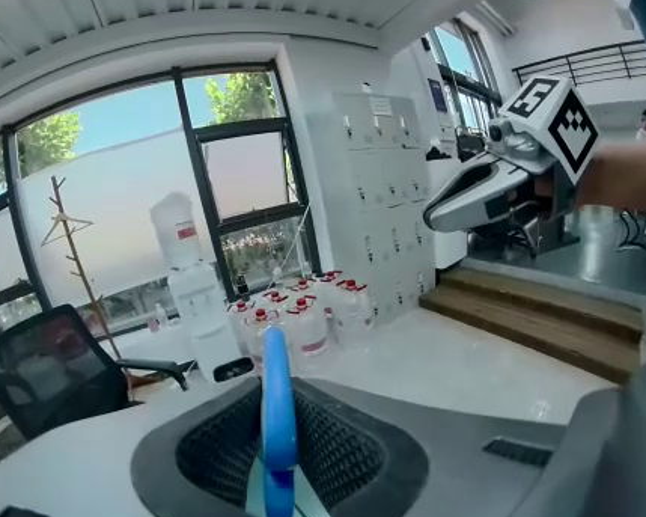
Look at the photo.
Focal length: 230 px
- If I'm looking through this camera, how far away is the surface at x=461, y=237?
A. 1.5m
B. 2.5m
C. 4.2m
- B. 2.5m
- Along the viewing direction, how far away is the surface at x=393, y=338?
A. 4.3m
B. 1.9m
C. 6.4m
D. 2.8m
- B. 1.9m
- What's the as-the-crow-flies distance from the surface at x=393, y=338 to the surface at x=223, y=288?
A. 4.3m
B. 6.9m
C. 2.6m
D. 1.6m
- D. 1.6m
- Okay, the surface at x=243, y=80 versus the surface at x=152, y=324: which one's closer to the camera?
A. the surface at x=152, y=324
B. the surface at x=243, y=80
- A. the surface at x=152, y=324
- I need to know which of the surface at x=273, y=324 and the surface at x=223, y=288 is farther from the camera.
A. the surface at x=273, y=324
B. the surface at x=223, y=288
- B. the surface at x=223, y=288
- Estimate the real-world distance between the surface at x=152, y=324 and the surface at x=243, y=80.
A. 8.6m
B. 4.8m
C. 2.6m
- C. 2.6m
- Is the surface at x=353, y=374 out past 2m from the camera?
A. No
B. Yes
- A. No
